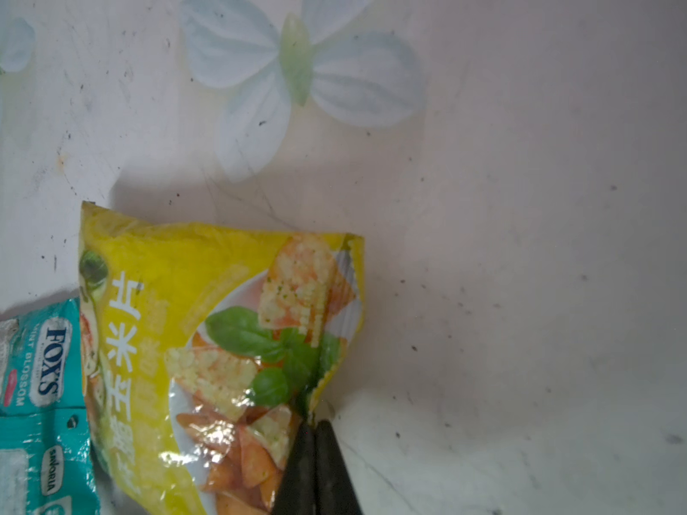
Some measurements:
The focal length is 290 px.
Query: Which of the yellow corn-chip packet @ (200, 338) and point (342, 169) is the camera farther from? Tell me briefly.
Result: Point (342, 169).
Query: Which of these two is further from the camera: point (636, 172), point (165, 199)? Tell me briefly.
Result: Point (165, 199) is farther.
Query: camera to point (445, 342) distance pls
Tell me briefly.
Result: Roughly 9.9 centimeters.
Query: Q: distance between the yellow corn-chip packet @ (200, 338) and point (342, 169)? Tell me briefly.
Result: About 7.3 centimeters apart.
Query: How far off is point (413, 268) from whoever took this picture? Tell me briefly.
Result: About 10.2 centimeters.
